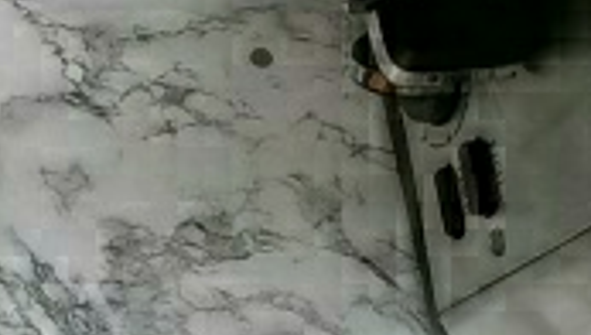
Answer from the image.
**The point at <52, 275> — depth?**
25.6cm.

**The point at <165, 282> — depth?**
26.2cm.

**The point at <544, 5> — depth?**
19.8cm.

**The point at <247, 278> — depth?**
26.8cm.

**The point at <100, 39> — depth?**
28.1cm.

